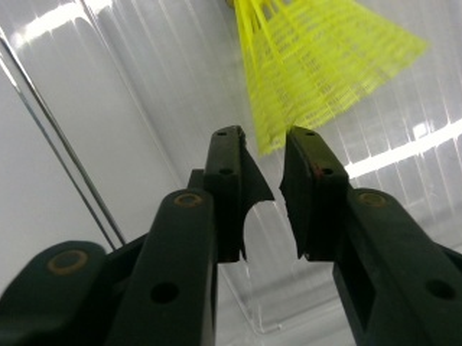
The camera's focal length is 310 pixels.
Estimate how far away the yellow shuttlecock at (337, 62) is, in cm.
14.6
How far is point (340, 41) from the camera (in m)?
0.14
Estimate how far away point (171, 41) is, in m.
0.14
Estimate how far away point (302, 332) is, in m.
0.18
